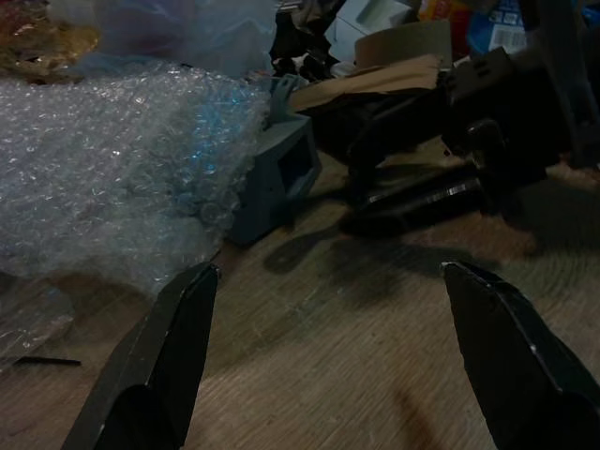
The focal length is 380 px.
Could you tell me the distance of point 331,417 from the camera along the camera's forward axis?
14.1 cm

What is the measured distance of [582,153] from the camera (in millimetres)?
153

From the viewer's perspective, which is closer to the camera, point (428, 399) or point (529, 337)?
point (529, 337)

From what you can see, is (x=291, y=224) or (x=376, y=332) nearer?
(x=376, y=332)

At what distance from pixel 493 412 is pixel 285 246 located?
15.1 centimetres

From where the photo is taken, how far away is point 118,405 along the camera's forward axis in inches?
2.46

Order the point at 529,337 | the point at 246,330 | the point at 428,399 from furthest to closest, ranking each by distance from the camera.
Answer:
the point at 246,330 > the point at 428,399 > the point at 529,337

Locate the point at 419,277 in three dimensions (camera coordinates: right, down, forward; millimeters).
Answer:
(57, 26, 184)

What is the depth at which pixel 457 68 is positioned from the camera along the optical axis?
0.585ft

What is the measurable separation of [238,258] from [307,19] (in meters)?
0.278

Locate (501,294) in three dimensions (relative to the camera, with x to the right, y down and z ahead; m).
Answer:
(0.043, 0.015, 0.082)

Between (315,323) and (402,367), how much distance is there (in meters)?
0.044

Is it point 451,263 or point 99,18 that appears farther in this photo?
point 99,18

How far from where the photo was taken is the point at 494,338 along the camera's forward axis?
0.268 feet

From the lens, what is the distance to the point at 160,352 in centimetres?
6.9

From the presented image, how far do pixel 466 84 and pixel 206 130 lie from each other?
0.375 feet

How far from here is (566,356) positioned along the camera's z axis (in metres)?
0.068

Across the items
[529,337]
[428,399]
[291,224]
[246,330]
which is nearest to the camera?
[529,337]

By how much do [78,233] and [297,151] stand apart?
130mm

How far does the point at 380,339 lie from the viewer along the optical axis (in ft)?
0.534

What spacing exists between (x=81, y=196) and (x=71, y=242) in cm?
2.0

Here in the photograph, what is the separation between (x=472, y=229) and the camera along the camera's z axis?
20.1 centimetres

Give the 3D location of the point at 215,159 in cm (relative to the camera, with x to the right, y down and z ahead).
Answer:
(-3.9, -2.9, 17.2)
